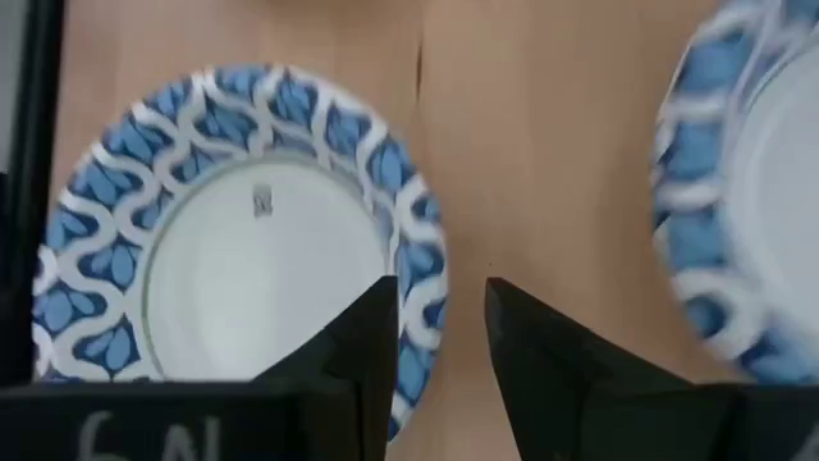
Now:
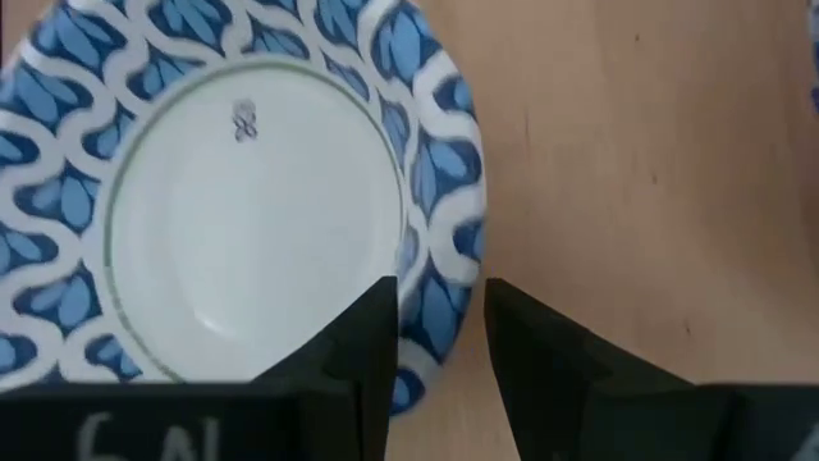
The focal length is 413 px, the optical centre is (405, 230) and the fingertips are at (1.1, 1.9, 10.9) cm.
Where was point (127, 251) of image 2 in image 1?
[160, 305]
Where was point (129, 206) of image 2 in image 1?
[164, 268]
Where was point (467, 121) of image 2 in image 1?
[434, 228]
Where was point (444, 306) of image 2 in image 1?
[413, 367]
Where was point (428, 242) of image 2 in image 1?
[404, 315]
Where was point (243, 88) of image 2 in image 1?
[262, 175]
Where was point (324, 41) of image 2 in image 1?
[330, 151]
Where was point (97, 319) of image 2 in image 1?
[136, 363]
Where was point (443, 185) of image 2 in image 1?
[416, 275]
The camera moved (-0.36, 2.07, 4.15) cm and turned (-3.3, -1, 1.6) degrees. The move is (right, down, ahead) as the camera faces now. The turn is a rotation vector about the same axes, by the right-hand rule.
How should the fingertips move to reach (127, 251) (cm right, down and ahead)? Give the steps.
In image 1: (160, 305)
Lens distortion: small
Corrected for the turn = (160, 305) rotated by (3.3, 1, -1.6) degrees = (174, 287)
Parallax in x = 174 - 127 = 47 px
Pixels from centre = 174 - 405 = -231 px
Depth = (focal length × move right - pixels from centre × move ahead) / parallax = (413 × (-0.36) - (-231) × 4.15) / 47 = (-148.68 - (-958.65)) / 47 = 809.97 / 47 = 17.2 cm
Right of the camera = (x - centre x) × depth / focal length = (127 - 405) × 17.2 / 413 = -11.6 cm
Down from the camera = (y - centre y) × depth / focal length = (251 - 230) × 17.2 / 413 = 0.9 cm
Offset = (right, down, depth) - fingertips = (-11.6, 0.9, 17.2) - (1.1, 1.9, 10.9) = (-12.7, -1.0, 6.3) cm
Between the fingers? no
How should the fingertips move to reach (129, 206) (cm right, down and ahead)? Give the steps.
In image 1: (164, 268)
Lens distortion: small
Corrected for the turn = (164, 268) rotated by (3.3, 1, -1.6) degrees = (175, 250)
Parallax in x = 175 - 129 = 46 px
Pixels from centre = 175 - 405 = -230 px
Depth = (focal length × move right - pixels from centre × move ahead) / parallax = (413 × (-0.36) - (-230) × 4.15) / 46 = (-148.68 - (-954.5)) / 46 = 805.82 / 46 = 17.5 cm
Right of the camera = (x - centre x) × depth / focal length = (129 - 405) × 17.5 / 413 = -11.7 cm
Down from the camera = (y - centre y) × depth / focal length = (206 - 230) × 17.5 / 413 = -1.0 cm
Offset = (right, down, depth) - fingertips = (-11.7, -1.0, 17.5) - (1.1, 1.9, 10.9) = (-12.8, -2.9, 6.6) cm
Between the fingers? no
